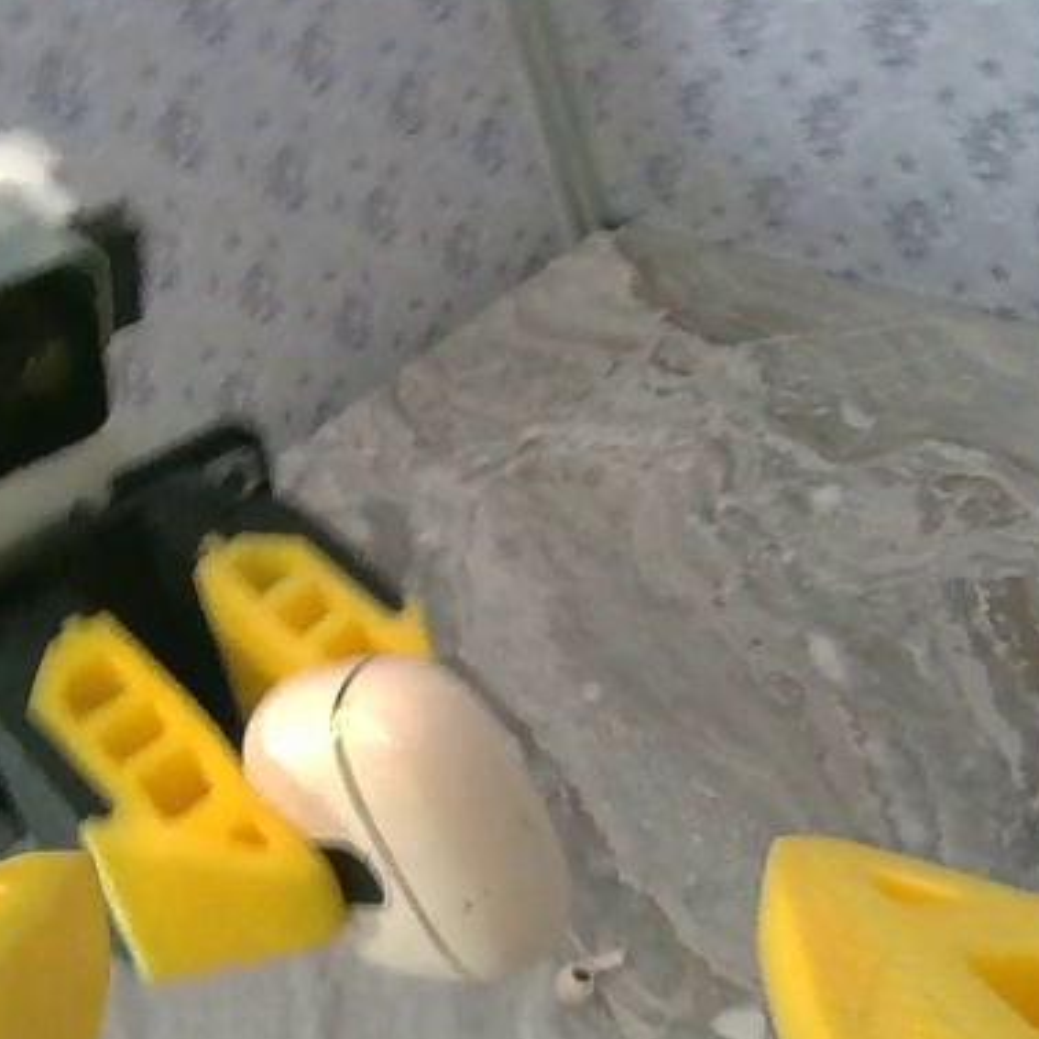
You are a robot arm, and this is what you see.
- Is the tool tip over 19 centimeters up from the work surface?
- Yes
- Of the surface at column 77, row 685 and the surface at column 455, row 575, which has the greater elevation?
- The surface at column 77, row 685
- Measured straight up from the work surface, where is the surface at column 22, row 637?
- 31.8 centimeters
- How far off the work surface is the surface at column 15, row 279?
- 37.1 centimeters
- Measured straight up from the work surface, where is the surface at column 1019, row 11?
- 17.6 centimeters
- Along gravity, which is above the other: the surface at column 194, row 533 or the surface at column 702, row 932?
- The surface at column 194, row 533
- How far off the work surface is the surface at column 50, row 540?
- 32.2 centimeters
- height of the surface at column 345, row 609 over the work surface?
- 29.7 centimeters
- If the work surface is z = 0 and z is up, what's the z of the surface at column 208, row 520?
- 31.0 centimeters
